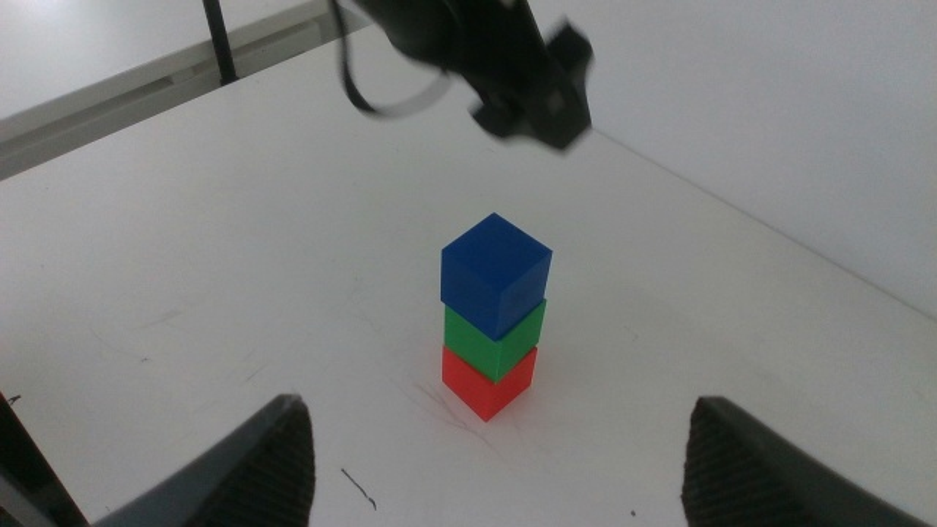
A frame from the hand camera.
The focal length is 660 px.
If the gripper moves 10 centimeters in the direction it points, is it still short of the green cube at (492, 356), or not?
yes

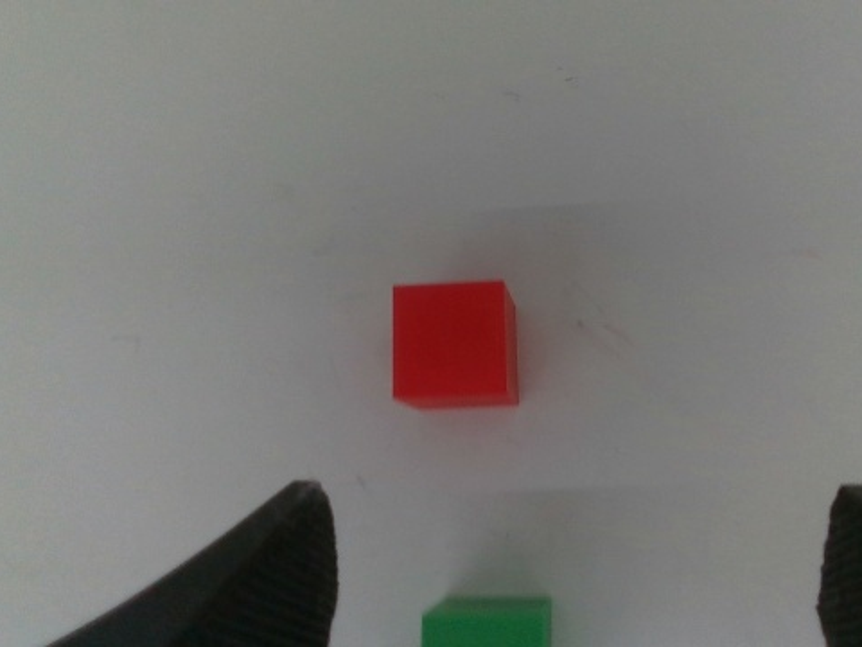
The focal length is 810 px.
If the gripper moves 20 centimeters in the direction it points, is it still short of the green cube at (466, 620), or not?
no

